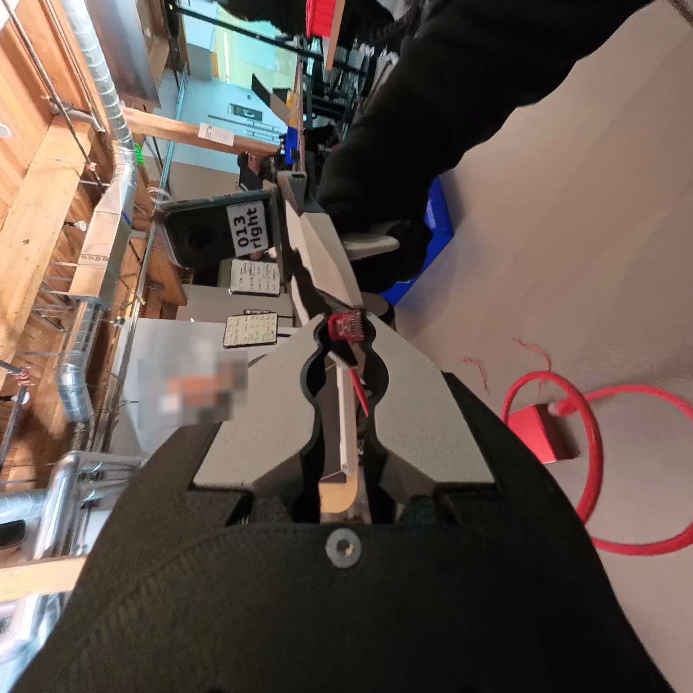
distance from camera to the spot at column 503, row 197, in mm?
425mm
distance from camera to the spot at column 56, row 82, in mm?
3217mm
distance from camera to the spot at column 613, row 520, in mm?
281mm
distance from camera to the spot at column 681, row 322, in mm?
240mm
distance from camera to the spot at column 279, row 216, in mm?
200mm
distance from camera to the spot at column 308, row 165, in mm?
2769mm
distance the spot at column 308, row 165 and the spot at column 503, row 197
Measure in mm.
2850mm
